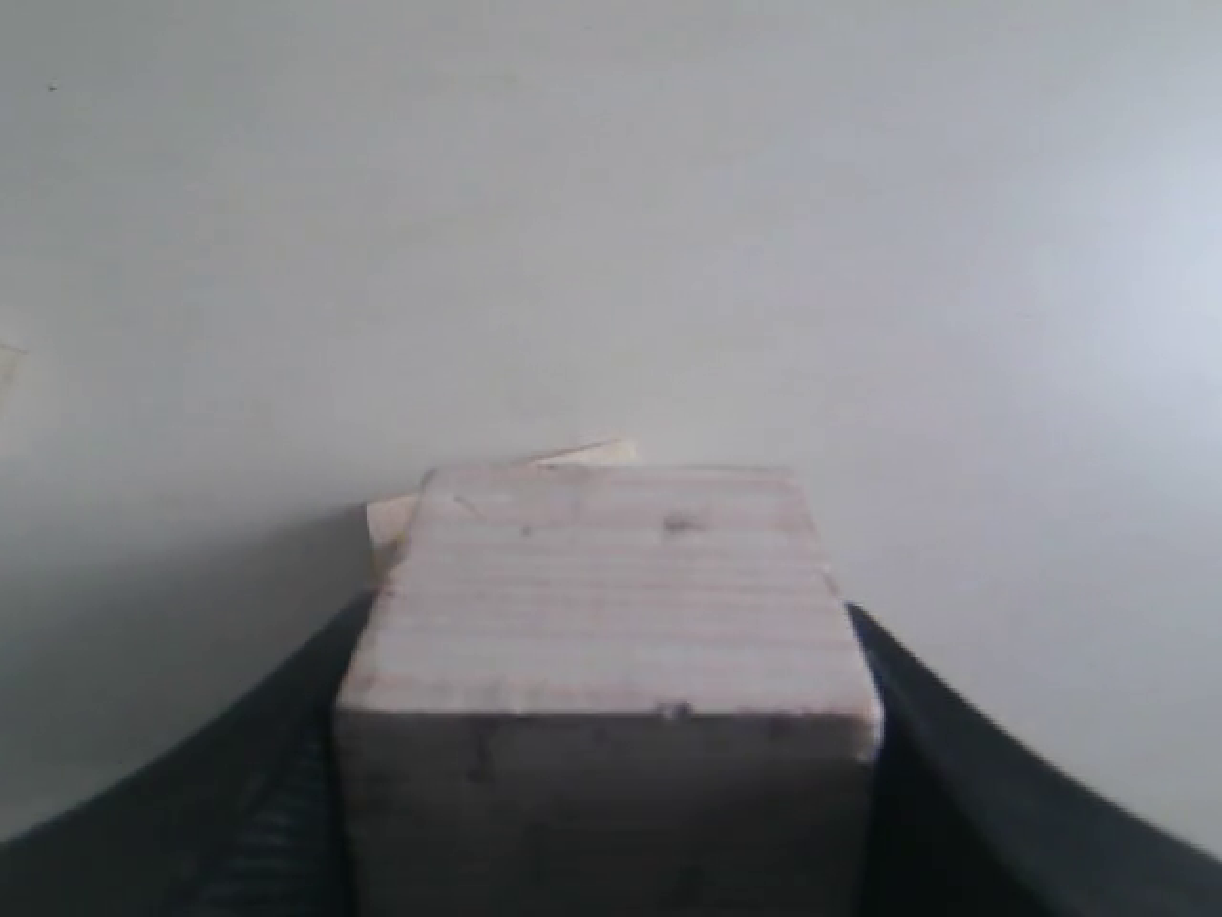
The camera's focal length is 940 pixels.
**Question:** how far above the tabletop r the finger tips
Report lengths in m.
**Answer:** 0.229

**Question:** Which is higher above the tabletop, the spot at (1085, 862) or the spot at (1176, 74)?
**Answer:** spot at (1085, 862)

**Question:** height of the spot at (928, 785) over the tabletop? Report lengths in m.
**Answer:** 0.276

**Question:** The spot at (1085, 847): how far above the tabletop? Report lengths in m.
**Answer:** 0.289

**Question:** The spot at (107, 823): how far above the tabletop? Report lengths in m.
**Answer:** 0.272

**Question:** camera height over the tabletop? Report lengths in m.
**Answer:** 0.348

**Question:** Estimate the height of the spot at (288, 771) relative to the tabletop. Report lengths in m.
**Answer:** 0.267

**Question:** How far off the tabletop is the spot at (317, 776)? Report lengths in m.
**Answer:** 0.261

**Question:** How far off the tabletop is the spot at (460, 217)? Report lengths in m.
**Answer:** 0.000

